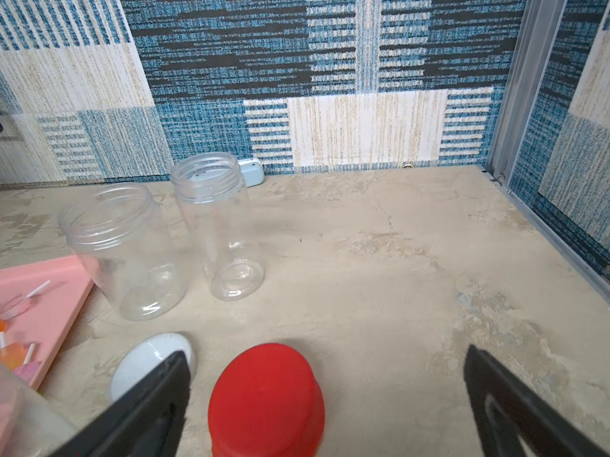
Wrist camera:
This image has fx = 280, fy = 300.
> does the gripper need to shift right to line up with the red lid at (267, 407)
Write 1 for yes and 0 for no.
0
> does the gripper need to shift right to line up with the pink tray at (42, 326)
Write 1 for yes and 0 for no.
0
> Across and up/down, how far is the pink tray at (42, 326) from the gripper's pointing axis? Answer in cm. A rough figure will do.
left: 26 centimetres / down: 11 centimetres
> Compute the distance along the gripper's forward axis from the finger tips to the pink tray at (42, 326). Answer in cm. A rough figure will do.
around 12 centimetres
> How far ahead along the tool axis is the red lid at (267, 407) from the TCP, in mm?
around 39 millimetres
